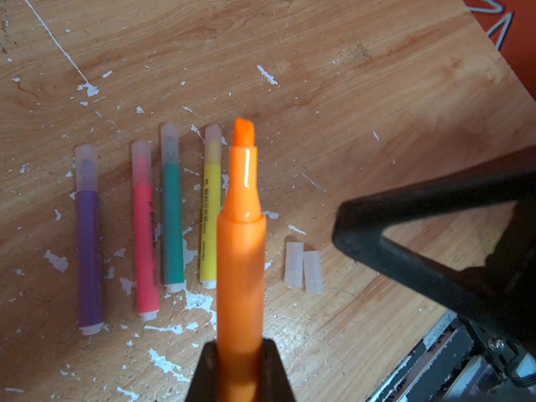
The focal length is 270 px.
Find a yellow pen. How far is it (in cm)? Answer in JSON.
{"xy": [213, 173], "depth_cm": 24.0}
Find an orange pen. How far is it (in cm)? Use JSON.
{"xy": [240, 220], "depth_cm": 7.7}
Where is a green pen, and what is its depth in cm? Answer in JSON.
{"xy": [169, 134], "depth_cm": 24.1}
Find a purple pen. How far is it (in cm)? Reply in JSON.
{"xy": [86, 160], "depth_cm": 21.8}
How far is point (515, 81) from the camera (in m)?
0.40
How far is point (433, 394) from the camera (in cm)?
25.9
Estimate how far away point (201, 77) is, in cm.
27.5
